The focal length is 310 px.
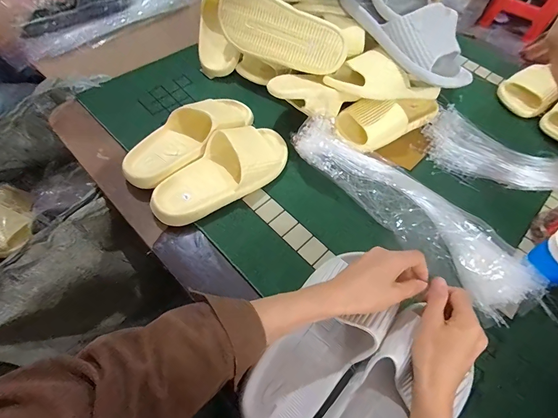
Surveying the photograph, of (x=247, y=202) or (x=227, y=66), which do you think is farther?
(x=227, y=66)

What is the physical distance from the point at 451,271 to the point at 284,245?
0.241 m

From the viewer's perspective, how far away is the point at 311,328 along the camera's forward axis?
15.63 inches

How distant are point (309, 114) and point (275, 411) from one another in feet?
1.438

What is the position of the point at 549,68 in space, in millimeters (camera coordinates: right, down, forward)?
(597, -312, 734)

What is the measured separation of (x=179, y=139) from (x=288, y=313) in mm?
347

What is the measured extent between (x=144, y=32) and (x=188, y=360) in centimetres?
85.7

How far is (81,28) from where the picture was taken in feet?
2.306

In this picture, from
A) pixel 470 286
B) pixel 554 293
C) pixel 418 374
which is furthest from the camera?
pixel 554 293

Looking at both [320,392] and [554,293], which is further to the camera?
[554,293]

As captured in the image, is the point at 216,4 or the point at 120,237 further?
the point at 216,4

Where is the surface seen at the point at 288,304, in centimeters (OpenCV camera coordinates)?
(0.9, 10.3, 33.7)

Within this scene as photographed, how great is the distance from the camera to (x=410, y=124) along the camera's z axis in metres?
0.639

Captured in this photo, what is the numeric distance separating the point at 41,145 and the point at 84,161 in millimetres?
348

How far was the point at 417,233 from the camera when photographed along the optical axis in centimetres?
49.2

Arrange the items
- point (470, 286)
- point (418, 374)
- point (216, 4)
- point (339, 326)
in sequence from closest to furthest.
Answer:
1. point (418, 374)
2. point (339, 326)
3. point (470, 286)
4. point (216, 4)

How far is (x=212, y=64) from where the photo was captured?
0.655 metres

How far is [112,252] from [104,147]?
7.08 inches

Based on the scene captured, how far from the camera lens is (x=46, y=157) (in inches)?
31.09

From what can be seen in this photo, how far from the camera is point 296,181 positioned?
1.758 ft

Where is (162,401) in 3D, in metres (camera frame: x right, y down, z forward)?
(-0.110, 0.180, 0.287)

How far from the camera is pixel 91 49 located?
28.15 inches

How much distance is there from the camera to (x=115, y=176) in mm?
524
